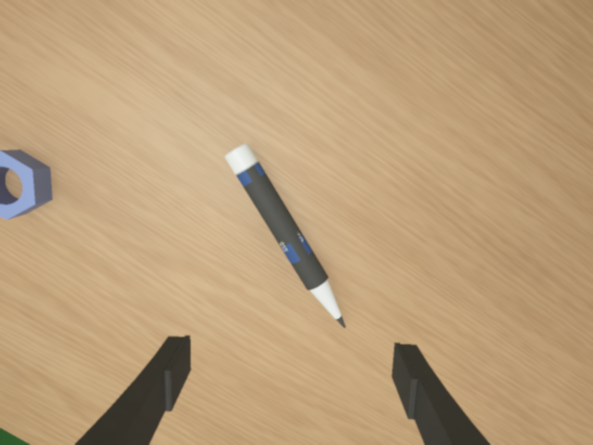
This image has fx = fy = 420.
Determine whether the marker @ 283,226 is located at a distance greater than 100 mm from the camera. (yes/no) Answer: Yes
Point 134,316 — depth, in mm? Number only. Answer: 308
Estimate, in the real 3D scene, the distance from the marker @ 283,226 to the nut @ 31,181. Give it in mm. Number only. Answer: 162
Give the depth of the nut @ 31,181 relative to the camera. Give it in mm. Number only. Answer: 268
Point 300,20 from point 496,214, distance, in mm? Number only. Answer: 186
